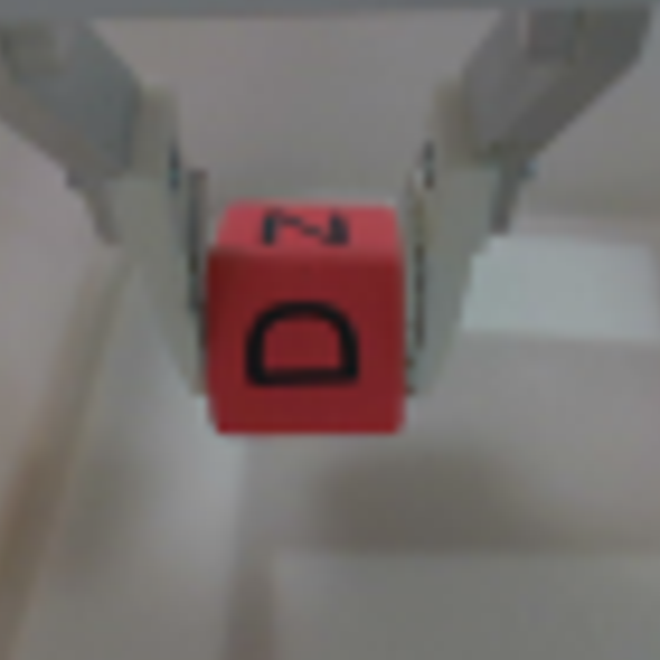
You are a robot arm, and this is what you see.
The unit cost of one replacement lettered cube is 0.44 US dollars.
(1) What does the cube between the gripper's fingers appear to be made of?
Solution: Possibly plastic or painted wood
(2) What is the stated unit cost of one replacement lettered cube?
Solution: 0.44 US dollars
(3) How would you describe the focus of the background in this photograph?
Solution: The background is heavily blurred and out of focus.
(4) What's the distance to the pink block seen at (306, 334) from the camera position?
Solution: Approx. 17.8 centimetres
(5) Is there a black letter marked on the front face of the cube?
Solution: Yes, the front face bears a black letter.
